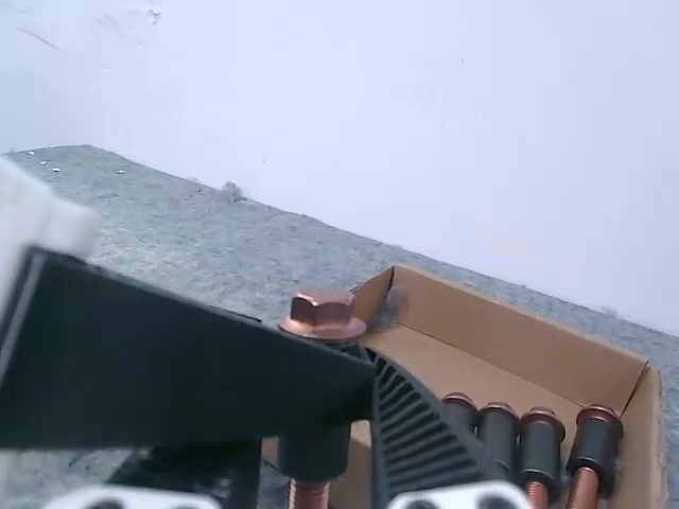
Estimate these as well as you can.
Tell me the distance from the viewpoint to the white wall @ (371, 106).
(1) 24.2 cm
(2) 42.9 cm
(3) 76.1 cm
2
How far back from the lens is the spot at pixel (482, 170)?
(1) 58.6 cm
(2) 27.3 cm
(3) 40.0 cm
3
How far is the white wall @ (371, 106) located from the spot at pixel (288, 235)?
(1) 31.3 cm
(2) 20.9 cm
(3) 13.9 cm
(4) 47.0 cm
3
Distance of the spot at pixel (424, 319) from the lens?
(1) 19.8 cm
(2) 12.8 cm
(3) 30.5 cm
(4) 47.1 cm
3
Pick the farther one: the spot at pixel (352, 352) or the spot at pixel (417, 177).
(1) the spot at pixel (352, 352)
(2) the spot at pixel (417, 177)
2
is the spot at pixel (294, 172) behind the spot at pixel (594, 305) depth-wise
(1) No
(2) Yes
2
